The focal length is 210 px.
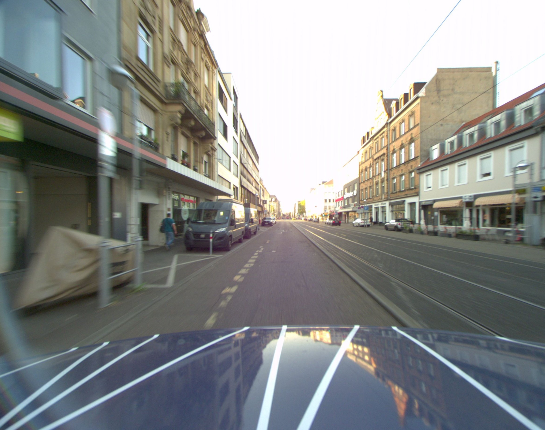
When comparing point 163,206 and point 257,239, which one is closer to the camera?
point 163,206

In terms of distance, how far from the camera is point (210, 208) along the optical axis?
1092cm

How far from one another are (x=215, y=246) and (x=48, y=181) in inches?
261

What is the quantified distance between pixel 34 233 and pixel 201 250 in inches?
248

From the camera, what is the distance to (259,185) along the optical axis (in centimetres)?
5564

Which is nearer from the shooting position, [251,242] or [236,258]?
[236,258]

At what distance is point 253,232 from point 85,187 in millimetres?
11866

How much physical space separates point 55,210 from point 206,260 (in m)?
6.15

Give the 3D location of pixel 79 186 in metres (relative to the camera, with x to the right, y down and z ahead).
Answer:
(-7.46, -1.07, 8.53)

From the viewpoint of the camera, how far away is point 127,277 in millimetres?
4726

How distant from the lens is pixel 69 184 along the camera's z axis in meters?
8.55

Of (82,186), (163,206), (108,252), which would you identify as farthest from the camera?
(163,206)

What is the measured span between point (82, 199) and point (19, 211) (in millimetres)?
3222

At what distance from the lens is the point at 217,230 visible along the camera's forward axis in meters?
9.65

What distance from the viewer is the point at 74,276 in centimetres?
365

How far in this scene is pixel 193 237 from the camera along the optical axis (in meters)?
9.51

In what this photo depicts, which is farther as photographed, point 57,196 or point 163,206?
point 163,206

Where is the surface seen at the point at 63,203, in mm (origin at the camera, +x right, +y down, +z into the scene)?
(-8193, -446, 8670)

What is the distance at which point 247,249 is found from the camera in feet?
37.5

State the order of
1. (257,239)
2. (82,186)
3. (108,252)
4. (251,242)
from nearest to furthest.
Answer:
(108,252), (82,186), (251,242), (257,239)

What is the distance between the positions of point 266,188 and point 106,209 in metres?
63.0

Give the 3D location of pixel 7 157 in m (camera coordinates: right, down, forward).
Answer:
(-6.32, -1.35, 5.37)

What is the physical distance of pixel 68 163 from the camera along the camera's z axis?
6750 mm
